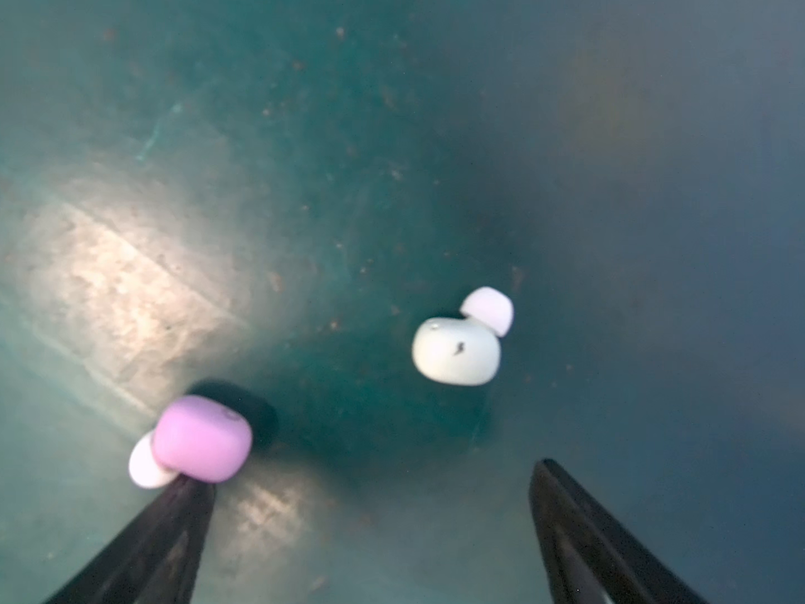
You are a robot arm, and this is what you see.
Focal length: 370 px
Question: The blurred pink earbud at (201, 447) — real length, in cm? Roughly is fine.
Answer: Probably 3 centimetres.

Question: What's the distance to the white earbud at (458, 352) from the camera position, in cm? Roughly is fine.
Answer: Somewhere near 9 centimetres.

